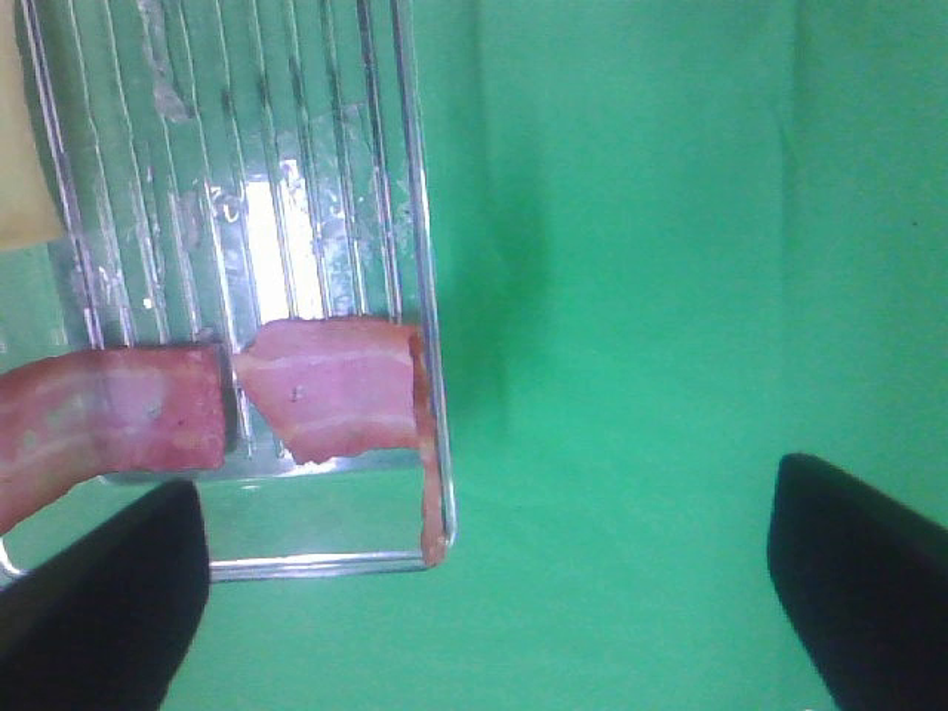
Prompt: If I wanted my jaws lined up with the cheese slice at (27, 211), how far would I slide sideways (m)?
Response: Left by 0.131 m

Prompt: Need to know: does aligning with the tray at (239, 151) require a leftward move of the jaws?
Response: Yes

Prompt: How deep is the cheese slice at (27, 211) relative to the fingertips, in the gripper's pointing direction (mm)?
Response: 122 mm

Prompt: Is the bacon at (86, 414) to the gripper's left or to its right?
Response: Left

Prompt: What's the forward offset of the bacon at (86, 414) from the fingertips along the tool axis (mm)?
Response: 117 mm

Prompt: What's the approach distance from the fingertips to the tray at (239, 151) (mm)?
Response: 135 mm

